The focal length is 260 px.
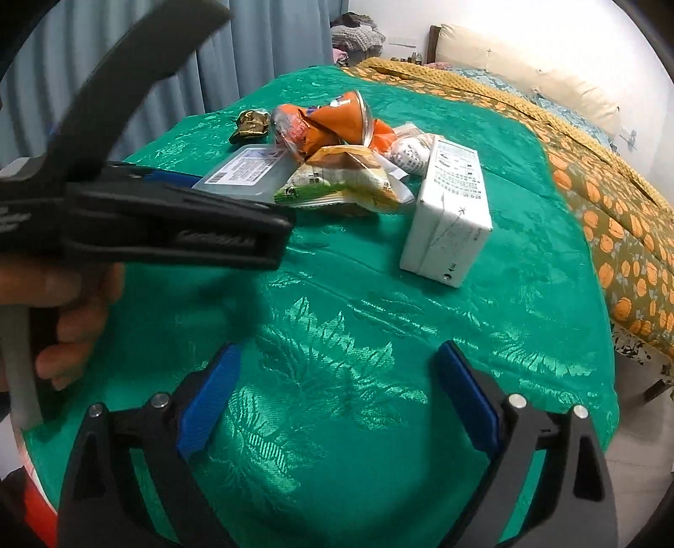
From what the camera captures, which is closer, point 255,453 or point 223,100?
point 255,453

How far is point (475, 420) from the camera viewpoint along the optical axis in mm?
70

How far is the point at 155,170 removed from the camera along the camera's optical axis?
0.422 ft

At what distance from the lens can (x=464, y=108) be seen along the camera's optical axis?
441 millimetres

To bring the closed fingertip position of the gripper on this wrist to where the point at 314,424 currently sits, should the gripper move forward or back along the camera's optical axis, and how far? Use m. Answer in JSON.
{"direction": "back", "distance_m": 0.036}

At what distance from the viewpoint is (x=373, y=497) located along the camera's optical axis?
7.2 centimetres

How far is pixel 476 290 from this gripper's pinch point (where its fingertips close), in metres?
0.086

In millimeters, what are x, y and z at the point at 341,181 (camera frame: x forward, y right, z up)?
(153, 3, 60)

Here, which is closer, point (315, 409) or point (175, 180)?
point (315, 409)

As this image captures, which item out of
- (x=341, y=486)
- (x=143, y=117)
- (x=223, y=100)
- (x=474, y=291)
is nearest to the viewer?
(x=341, y=486)

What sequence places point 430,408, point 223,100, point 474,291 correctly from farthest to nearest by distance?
point 223,100 > point 474,291 > point 430,408

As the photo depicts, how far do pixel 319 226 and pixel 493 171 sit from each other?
0.235 metres

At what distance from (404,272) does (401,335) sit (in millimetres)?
40

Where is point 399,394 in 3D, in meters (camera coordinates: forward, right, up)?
(0.101, 0.027, -0.050)

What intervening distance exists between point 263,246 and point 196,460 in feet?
0.312

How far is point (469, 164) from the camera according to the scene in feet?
0.481

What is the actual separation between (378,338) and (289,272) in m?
0.061

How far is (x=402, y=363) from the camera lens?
110mm

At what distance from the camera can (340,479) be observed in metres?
0.078

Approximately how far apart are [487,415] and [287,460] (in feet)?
0.247

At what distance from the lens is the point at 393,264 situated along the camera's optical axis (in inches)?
5.87

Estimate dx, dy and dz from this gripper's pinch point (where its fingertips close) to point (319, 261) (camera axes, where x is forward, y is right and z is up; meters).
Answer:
(0.020, -0.011, 0.046)

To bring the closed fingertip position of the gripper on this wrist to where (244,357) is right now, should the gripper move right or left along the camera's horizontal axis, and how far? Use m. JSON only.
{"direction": "left", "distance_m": 0.044}

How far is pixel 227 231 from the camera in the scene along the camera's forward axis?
0.085m

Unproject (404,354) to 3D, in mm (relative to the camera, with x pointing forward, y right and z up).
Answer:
(113, 31, -35)

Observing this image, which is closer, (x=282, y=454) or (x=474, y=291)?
(x=282, y=454)

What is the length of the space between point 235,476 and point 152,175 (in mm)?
166
